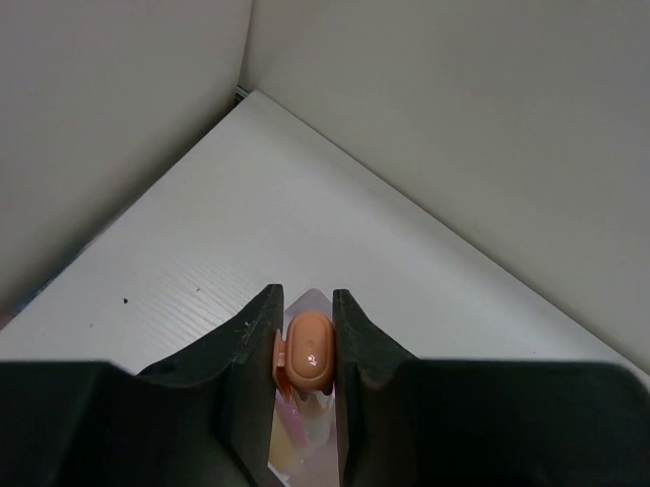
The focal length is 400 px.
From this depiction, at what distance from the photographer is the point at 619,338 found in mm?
399

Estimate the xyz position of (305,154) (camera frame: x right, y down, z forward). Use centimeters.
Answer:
(-1.6, -9.4, 39.1)

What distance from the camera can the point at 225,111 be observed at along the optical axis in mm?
412

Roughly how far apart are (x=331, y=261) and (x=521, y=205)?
0.17 meters

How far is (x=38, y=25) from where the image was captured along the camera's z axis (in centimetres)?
17.3

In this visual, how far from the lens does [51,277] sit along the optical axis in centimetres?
31.0

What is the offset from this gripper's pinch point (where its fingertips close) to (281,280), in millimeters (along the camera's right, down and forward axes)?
(-28, 9, 190)

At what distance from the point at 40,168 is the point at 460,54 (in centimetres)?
27.6

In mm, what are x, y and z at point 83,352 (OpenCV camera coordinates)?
(-169, 73, 281)

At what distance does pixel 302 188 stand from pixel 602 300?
304 mm

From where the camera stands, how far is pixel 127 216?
32.5 centimetres

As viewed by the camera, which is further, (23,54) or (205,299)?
(205,299)

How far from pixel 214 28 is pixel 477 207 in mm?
268

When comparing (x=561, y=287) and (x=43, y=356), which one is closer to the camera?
(x=43, y=356)

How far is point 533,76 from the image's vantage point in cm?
25.3

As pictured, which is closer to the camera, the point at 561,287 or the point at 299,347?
the point at 299,347

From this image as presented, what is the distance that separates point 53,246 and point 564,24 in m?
0.37

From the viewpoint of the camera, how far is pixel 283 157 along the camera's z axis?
1.260ft

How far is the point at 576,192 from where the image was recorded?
0.30 metres

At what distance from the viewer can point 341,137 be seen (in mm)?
391

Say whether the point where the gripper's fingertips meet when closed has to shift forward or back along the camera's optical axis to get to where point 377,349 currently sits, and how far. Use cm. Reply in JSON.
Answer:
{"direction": "back", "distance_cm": 6.2}

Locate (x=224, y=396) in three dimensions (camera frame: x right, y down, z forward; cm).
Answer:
(-1.6, 2.5, 6.7)

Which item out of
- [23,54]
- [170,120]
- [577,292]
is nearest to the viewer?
[23,54]

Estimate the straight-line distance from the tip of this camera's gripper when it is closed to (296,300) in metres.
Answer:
0.19

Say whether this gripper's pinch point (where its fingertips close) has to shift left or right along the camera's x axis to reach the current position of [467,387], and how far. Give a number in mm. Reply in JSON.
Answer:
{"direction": "right", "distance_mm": 18}

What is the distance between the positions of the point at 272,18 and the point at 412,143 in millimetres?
157

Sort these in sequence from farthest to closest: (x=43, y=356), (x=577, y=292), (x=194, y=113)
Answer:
1. (x=577, y=292)
2. (x=194, y=113)
3. (x=43, y=356)
